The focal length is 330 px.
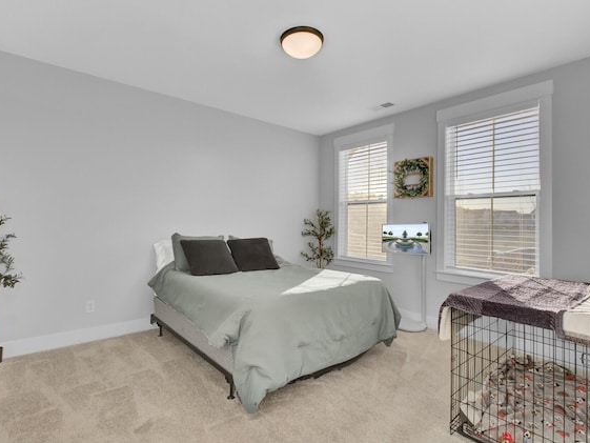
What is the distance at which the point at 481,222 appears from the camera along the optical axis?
3468 mm

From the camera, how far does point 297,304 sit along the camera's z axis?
91.8 inches

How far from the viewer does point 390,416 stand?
2.05m

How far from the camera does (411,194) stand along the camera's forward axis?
3996 millimetres

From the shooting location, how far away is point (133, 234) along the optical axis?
11.5 feet

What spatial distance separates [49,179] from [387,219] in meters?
3.73

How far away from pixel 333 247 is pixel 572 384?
324 cm

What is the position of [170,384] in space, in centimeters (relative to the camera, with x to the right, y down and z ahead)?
(-90, 119, 239)

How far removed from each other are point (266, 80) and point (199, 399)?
9.27ft

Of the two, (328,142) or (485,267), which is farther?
(328,142)

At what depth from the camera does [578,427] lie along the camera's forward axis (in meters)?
1.72

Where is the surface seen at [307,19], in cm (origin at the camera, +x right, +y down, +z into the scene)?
(9, -140, 229)

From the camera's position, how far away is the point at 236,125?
4314 mm

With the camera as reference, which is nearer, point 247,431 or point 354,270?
point 247,431

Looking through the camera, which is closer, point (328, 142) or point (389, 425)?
point (389, 425)

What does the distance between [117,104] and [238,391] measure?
9.94ft

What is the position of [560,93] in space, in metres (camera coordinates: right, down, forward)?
(2.33, -1.13, 2.92)

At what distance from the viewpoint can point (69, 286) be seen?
3125mm

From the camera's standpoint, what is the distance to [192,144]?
394 cm

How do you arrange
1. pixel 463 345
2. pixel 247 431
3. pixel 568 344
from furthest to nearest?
pixel 463 345 → pixel 568 344 → pixel 247 431

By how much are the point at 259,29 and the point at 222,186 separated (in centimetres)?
212

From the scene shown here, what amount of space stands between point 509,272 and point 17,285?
4555 mm

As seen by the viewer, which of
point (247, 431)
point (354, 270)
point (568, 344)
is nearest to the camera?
point (247, 431)
